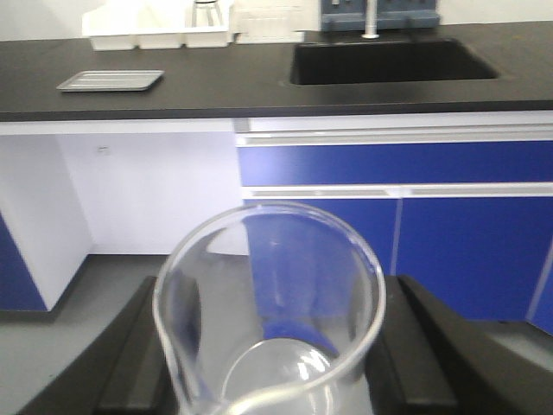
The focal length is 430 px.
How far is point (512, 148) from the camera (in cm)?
95.5
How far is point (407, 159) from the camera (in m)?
0.985
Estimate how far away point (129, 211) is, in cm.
153.8
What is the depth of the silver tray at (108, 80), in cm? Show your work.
Physical span: about 24.8 cm
Opposite edges: (64, 81), (156, 79)
Span in the image = sqrt((156 - 64)^2 + (81 - 79)^2) = 92 px
Distance from the camera = focal length * physical span / span in the image = 430 * 24.8 / 92 = 115.9 cm
